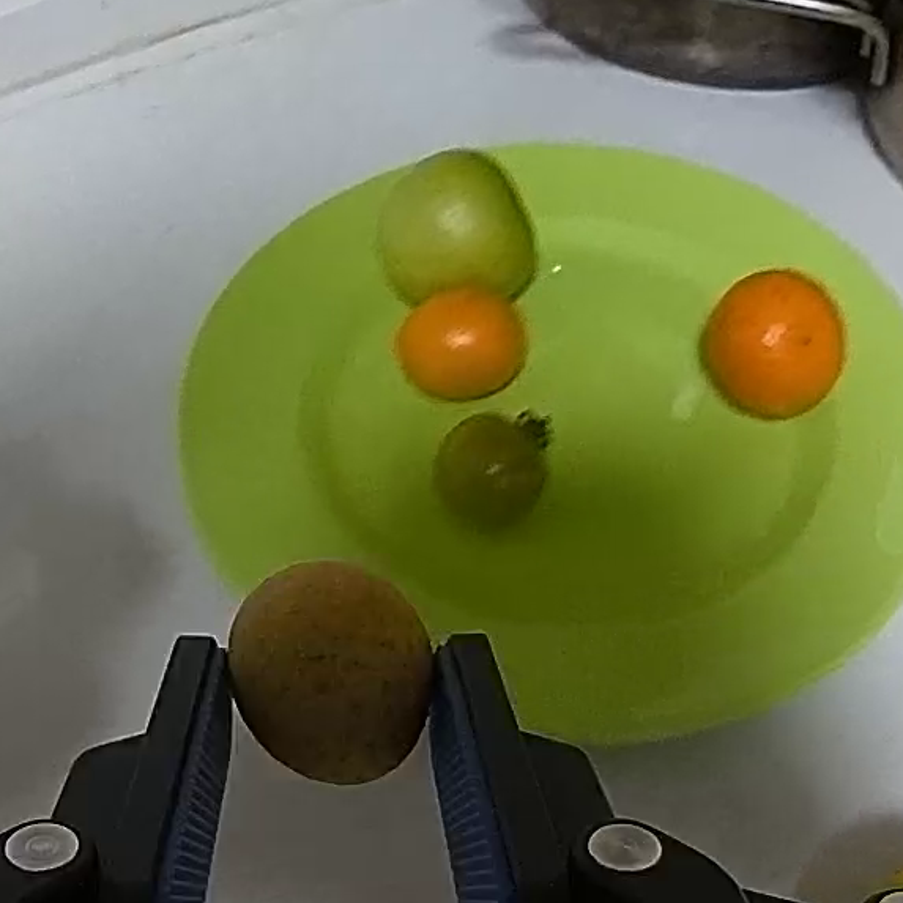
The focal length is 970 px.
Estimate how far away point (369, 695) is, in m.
0.108
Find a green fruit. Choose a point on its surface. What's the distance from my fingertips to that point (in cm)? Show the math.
Where the fingertips would meet: pixel (339, 666), depth ≈ 12.9 cm
Green fruit: pixel (451, 224), depth ≈ 27.6 cm
Ahead = object depth - fingertip depth = 27.6 - 12.9 = 14.7 cm
Right of the fingertips ≈ 3.4 cm
Down from the fingertips ≈ -8.7 cm
Distance = √(ahead² + right² + down²) = √(14.7² + 3.4² + (-8.7)²) = 17.4 cm
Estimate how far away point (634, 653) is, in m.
0.212
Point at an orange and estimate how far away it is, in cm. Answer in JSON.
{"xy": [774, 345], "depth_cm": 24.2}
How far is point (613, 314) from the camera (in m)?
0.300
